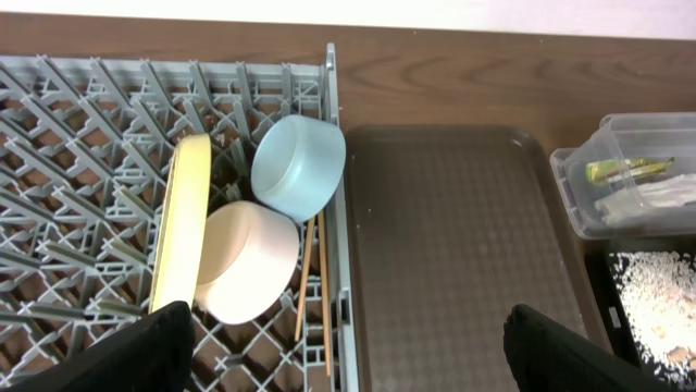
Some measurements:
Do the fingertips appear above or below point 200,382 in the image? above
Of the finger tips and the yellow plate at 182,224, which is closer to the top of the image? the yellow plate at 182,224
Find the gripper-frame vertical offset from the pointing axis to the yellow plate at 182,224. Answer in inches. down: 1.8
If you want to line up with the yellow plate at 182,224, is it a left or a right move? left
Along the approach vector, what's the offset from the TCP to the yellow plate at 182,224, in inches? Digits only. 5.1
